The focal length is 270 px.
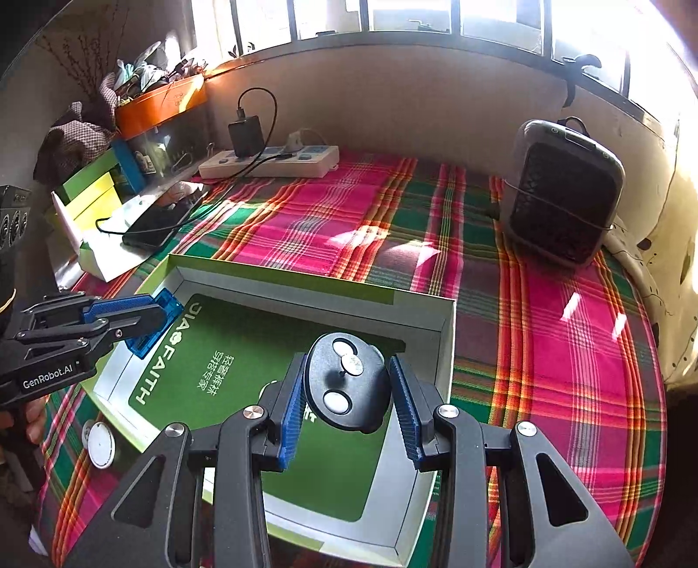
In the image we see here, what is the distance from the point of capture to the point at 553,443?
11.4cm

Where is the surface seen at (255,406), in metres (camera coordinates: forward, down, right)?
(0.077, 0.036, -0.029)

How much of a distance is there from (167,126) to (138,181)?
0.157 metres

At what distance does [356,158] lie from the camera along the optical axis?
39.6 cm

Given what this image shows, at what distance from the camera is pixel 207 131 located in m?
0.503

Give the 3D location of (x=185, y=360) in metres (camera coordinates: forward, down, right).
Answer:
(0.174, 0.051, -0.123)

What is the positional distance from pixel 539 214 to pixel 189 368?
0.324 m

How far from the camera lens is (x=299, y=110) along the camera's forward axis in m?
0.410

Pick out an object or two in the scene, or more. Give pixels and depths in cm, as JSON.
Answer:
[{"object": "blue meter", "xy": [169, 307], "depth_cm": 16.2}, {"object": "plaid cloth", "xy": [567, 350], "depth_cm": 15.6}, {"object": "small heater", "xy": [563, 192], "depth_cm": 16.7}, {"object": "black remote key fob", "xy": [347, 389], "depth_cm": 10.2}]

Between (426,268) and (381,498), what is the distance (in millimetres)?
176

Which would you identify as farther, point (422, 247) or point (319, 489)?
point (422, 247)

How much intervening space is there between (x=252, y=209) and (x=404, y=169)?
22.4 cm

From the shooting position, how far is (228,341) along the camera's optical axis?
0.604 feet

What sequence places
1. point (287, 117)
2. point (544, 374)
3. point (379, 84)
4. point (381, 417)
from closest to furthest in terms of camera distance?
point (381, 417) < point (544, 374) < point (379, 84) < point (287, 117)

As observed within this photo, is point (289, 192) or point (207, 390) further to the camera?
point (289, 192)

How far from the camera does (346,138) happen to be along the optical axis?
42.1cm

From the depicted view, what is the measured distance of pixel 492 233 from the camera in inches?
10.03

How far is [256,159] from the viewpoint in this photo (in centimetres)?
36.5
